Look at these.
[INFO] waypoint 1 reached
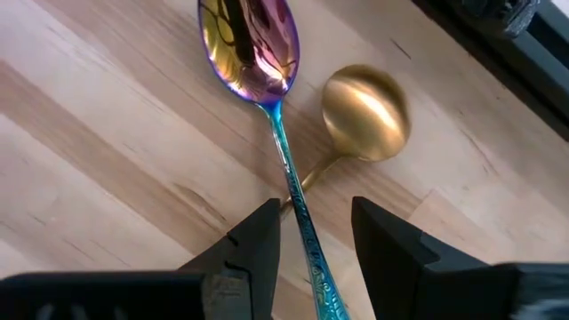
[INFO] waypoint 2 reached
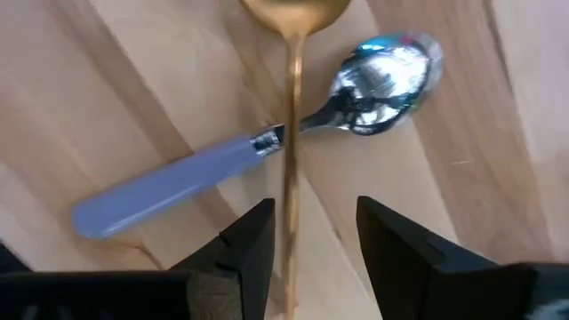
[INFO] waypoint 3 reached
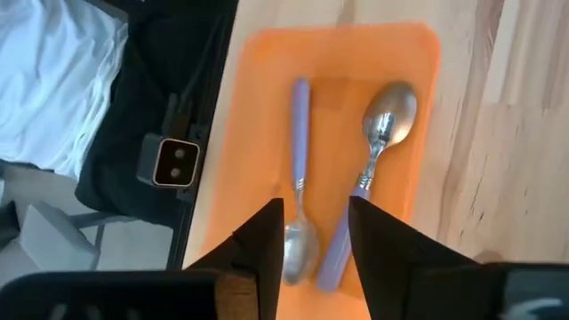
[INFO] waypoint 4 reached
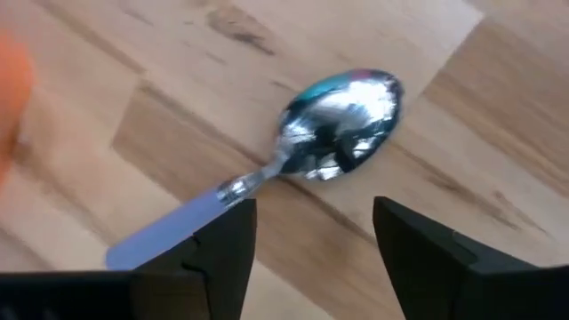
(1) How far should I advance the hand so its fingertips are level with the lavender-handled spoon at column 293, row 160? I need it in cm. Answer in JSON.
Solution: {"result_cm": 0.8}
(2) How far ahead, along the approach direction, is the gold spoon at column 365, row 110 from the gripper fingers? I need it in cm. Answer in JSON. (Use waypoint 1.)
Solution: {"result_cm": 1.7}
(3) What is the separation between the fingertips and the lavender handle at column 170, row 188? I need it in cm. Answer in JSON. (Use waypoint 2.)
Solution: {"result_cm": 5.9}
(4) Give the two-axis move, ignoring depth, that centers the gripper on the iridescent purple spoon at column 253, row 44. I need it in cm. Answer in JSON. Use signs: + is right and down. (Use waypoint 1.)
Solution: {"right_cm": -2.4, "down_cm": -5.8}
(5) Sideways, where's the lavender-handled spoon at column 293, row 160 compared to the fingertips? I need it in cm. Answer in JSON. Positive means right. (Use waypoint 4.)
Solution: {"right_cm": -0.9}
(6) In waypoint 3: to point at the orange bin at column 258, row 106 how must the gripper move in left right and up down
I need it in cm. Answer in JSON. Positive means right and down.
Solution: {"right_cm": -3.9, "down_cm": -1.0}
